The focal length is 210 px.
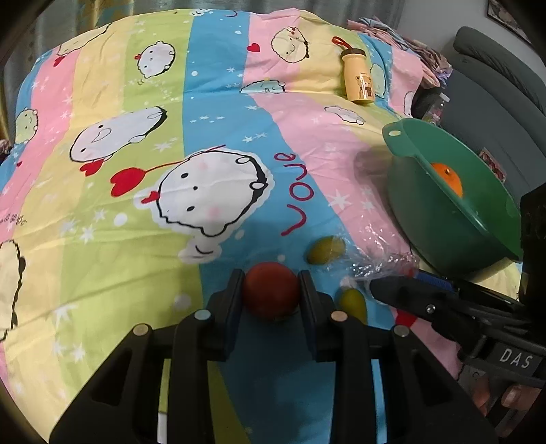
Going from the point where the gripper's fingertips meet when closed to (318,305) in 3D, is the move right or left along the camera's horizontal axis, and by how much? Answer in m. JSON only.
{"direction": "right", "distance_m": 0.020}

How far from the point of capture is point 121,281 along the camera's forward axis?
0.109 m

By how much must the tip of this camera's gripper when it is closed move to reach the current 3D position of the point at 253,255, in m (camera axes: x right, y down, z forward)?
(-0.014, -0.013, 0.008)

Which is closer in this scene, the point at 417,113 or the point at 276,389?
the point at 276,389

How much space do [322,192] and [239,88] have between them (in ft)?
1.053

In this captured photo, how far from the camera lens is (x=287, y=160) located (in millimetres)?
210

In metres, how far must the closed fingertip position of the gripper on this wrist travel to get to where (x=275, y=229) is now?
0.039

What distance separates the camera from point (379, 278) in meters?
0.102

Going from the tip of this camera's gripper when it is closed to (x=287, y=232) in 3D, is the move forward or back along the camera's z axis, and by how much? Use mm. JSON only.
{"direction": "forward", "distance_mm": 24}

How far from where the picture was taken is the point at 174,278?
120 millimetres

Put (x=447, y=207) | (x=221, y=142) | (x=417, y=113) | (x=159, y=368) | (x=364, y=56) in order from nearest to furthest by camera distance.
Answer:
(x=159, y=368)
(x=447, y=207)
(x=221, y=142)
(x=364, y=56)
(x=417, y=113)

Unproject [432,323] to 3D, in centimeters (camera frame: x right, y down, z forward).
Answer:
(8.1, 5.1, 7.5)

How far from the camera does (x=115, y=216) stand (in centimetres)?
13.8

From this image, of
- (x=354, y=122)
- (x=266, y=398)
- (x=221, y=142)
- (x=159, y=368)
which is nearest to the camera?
(x=159, y=368)

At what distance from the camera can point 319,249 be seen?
0.138 metres

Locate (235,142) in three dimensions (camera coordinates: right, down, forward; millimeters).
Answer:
(-43, -90, 220)

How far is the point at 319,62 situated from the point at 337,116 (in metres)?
0.204

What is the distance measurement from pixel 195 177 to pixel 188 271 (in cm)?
9.2

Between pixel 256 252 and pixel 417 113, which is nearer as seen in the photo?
pixel 256 252

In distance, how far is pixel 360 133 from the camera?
282 mm

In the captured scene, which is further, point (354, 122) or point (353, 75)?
point (353, 75)

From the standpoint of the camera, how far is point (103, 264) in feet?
0.367

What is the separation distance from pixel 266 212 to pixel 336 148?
0.144m

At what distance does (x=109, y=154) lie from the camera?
18.5 cm

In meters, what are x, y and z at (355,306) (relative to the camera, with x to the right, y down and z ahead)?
(0.049, 0.050, 0.112)

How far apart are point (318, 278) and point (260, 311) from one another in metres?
0.050

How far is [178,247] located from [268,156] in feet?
0.425
